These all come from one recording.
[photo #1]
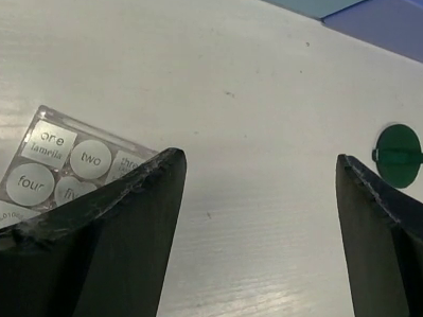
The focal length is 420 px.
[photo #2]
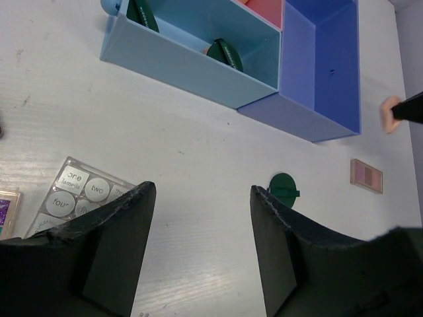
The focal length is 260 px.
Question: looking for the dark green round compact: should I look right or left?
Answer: Right.

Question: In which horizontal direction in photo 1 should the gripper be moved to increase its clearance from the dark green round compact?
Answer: Left.

